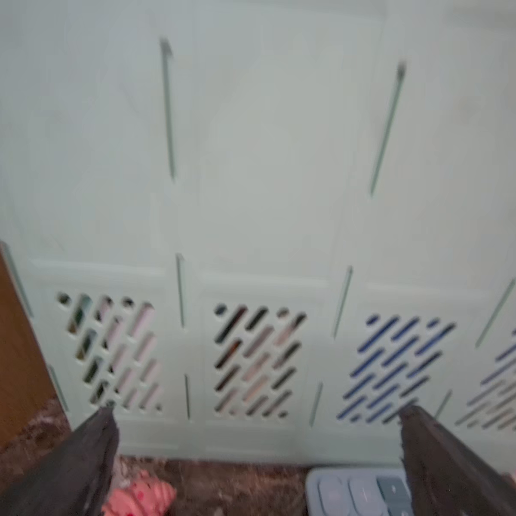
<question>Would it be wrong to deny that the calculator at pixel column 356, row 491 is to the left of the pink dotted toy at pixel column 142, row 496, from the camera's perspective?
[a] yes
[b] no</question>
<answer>b</answer>
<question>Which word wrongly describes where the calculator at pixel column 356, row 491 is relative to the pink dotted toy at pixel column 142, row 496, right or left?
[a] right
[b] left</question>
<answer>b</answer>
